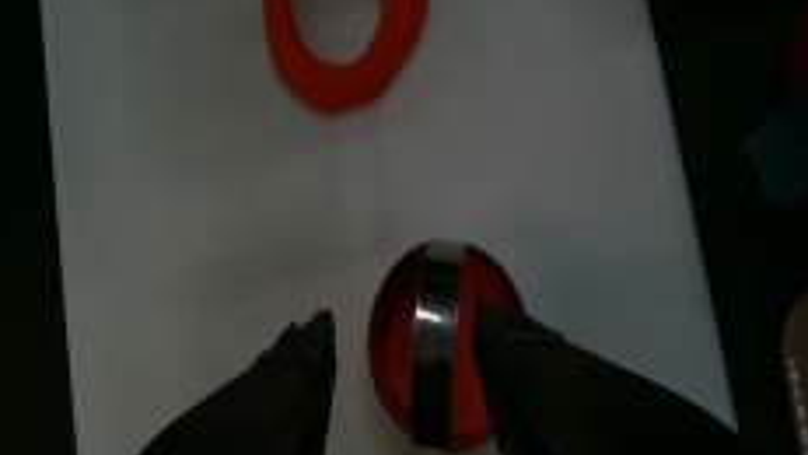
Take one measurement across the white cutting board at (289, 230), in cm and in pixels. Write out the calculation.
True size ≈ 27.7 cm
Edges: (65, 249), (685, 198)
Apparent size = √((685 − 65)² + (249 − 198)²) = 622 px
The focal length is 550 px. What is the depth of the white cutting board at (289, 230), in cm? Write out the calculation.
Distance = focal length × true size ÷ apparent size = 550 × 27.7 ÷ 622 = 24.5 cm
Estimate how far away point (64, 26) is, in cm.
27.9
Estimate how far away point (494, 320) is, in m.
0.128
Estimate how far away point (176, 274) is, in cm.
25.2
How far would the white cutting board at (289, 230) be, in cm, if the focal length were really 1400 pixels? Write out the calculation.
Distance = focal length × true size ÷ apparent size = 1400 × 27.7 ÷ 622 = 62.3 cm
